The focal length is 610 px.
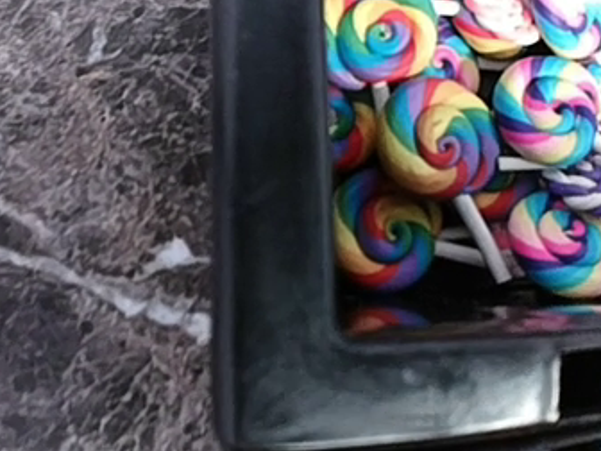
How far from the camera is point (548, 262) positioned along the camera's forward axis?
12.6 cm

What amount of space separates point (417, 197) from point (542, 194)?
0.029 meters

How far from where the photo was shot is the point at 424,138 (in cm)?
12.1

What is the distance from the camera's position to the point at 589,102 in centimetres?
12.2

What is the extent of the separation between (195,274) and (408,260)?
5.0 centimetres

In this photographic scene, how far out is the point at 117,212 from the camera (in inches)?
5.59

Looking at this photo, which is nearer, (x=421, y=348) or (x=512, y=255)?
(x=421, y=348)

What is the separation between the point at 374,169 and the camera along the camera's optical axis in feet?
0.422

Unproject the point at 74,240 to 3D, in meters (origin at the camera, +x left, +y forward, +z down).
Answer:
(0.054, 0.140, 0.004)

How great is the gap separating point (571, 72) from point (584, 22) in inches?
0.67

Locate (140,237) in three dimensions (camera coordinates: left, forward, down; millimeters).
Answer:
(38, 142, 3)

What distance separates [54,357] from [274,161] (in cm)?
10.7

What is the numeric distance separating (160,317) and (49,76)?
6.6 cm

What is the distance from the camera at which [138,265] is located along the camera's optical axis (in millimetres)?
142

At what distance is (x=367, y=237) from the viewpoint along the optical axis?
12.7cm

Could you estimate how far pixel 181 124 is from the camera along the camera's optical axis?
0.145 metres

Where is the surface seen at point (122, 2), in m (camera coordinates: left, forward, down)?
(0.044, 0.144, -0.056)

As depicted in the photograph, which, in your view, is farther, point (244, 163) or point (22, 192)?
point (22, 192)

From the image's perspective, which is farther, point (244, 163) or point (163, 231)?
point (163, 231)

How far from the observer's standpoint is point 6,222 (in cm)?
13.8

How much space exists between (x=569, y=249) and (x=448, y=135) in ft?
0.123
